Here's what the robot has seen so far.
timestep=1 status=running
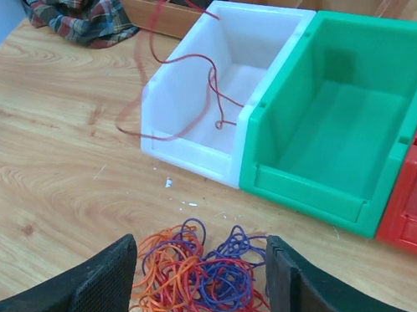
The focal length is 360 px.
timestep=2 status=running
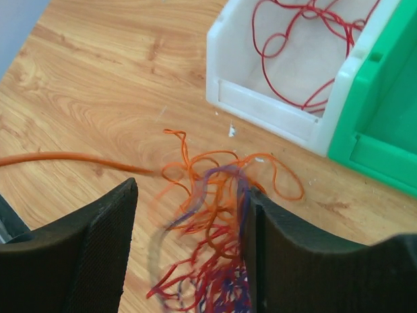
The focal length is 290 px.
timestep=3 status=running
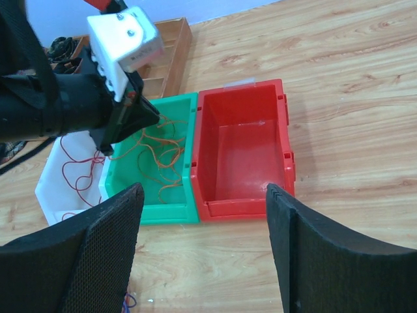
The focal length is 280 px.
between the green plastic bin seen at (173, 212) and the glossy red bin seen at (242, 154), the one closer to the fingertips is the green plastic bin.
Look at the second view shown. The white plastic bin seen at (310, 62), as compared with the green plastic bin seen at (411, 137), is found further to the left in the image.
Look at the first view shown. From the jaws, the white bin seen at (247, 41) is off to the right as seen in the photo.
